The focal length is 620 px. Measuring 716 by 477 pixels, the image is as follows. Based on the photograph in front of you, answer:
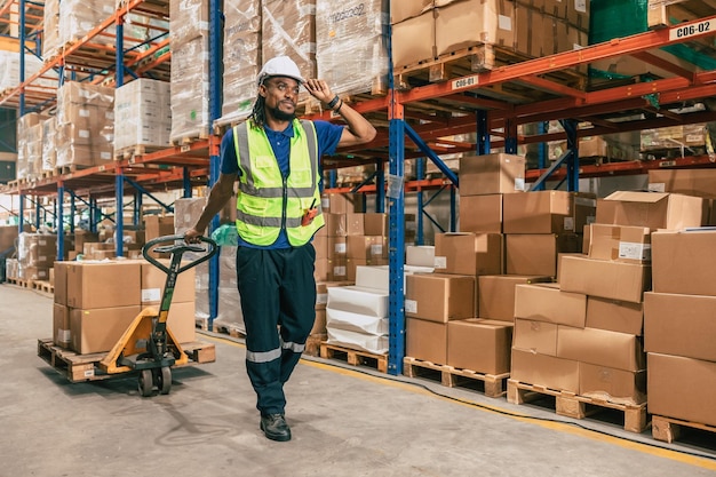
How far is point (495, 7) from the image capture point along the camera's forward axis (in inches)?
175

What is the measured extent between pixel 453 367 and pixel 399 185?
1.58 meters

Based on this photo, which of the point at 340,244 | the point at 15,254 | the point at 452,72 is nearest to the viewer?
the point at 452,72

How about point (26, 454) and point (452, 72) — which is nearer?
point (26, 454)

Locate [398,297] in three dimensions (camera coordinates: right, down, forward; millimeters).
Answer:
(346, 506, 5234)

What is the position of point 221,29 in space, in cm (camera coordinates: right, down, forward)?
(-173, -265, 780)

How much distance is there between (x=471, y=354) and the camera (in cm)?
471

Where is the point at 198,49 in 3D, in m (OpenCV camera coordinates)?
(-2.00, -2.37, 7.72)

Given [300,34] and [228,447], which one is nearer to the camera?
[228,447]

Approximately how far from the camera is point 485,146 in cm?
604

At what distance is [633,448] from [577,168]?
12.9 feet

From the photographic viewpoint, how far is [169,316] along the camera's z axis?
518cm

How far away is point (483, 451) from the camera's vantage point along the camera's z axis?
11.0 ft

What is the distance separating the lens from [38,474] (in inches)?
120

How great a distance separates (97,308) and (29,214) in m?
26.5

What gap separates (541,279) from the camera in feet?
16.3

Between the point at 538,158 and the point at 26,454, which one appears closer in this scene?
the point at 26,454

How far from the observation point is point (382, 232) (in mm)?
7699

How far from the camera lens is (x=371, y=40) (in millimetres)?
5148

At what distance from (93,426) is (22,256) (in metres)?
11.3

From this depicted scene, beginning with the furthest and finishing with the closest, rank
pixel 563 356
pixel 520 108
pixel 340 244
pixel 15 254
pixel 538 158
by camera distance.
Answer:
pixel 15 254 > pixel 538 158 > pixel 340 244 > pixel 520 108 > pixel 563 356

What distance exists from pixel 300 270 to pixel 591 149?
694cm

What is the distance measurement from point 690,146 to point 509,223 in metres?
4.76
